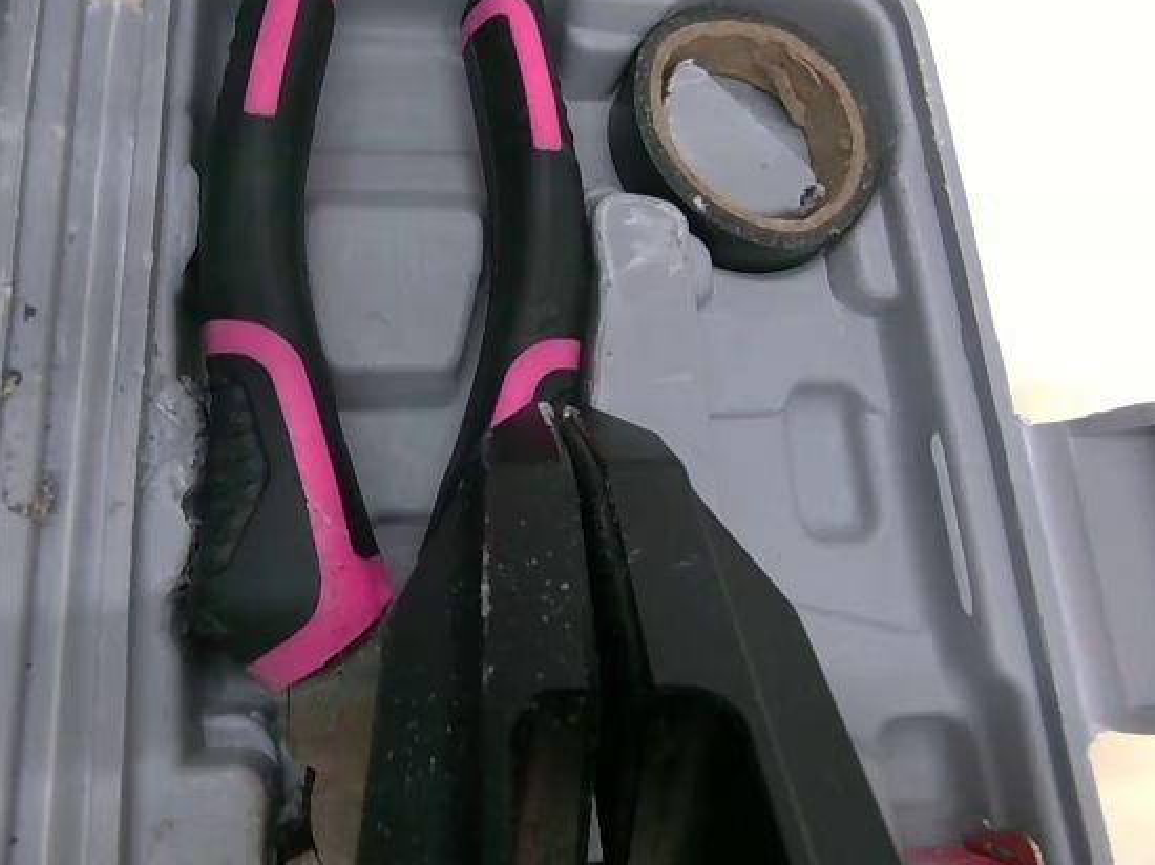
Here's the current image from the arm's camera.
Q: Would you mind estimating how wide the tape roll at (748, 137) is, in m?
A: 0.042 meters
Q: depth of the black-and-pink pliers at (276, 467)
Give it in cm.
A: 9.5 centimeters
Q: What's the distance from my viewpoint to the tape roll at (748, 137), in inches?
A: 5.1 inches
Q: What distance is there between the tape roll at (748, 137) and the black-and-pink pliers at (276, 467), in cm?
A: 8.8 centimeters
